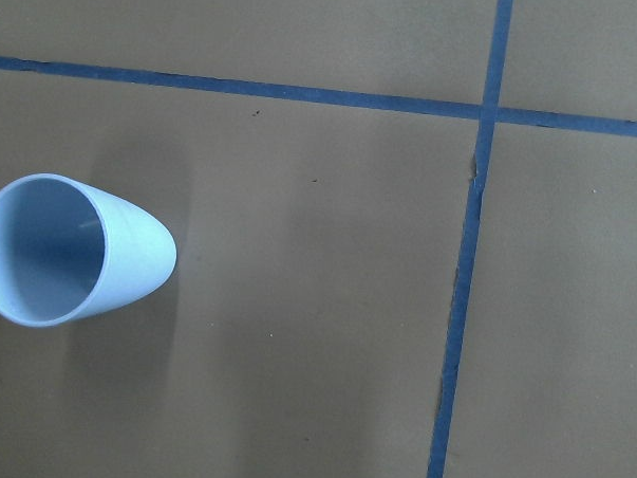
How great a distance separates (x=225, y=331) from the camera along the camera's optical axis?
342 mm

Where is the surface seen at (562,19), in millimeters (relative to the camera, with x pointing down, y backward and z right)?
(-145, -320, 161)

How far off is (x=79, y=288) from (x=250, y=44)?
20.4cm

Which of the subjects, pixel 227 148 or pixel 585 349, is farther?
pixel 227 148

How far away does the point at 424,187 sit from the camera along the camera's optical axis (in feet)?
1.074

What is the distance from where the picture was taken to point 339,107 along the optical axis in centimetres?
33.9

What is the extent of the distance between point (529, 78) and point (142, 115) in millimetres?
272

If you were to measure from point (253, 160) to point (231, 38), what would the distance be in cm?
9.1

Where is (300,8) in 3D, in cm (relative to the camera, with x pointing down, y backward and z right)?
(-16.3, -34.8, -1.3)

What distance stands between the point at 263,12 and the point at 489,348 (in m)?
0.280

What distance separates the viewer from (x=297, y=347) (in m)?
0.334

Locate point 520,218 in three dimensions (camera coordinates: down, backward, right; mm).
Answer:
(-13, -317, 132)

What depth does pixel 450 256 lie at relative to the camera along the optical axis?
1.058ft

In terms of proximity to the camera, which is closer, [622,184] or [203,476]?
[622,184]

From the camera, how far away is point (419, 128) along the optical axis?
1.083 ft

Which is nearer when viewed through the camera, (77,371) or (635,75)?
(635,75)

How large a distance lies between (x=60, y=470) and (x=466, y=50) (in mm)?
412

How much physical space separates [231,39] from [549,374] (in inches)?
12.40

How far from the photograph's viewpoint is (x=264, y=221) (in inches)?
13.49

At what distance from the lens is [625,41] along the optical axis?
1.028 feet

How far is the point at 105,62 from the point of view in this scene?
36.9cm
